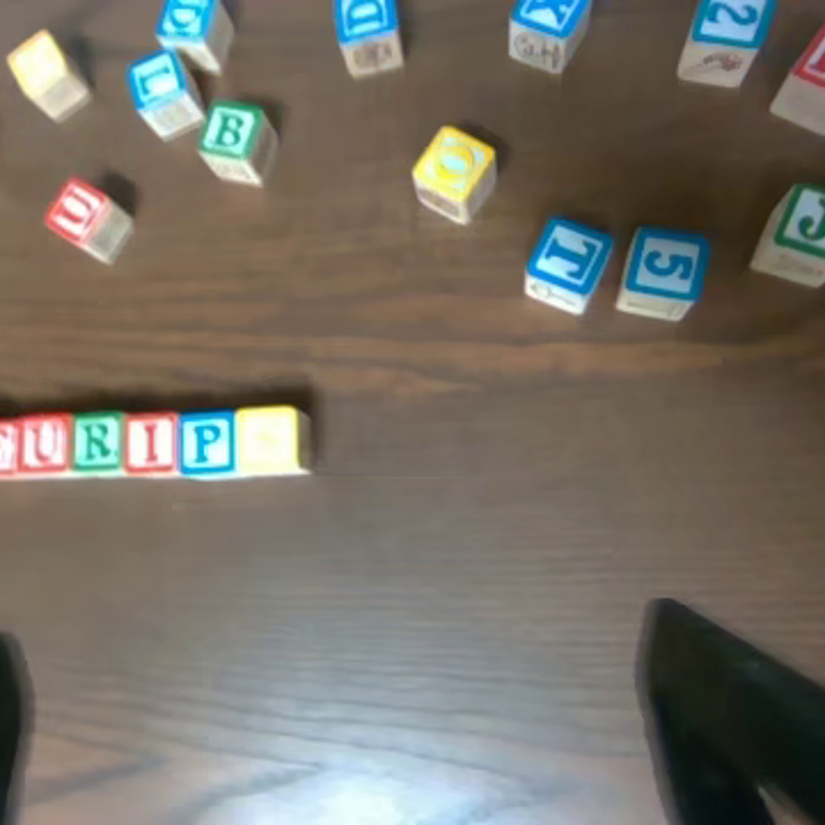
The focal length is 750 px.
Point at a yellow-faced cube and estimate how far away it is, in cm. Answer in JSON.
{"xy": [459, 161], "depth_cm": 35.4}
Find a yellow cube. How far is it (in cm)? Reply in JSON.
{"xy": [269, 425], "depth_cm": 35.6}
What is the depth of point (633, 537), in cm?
33.6
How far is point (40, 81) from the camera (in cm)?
42.9
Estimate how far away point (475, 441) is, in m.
0.36
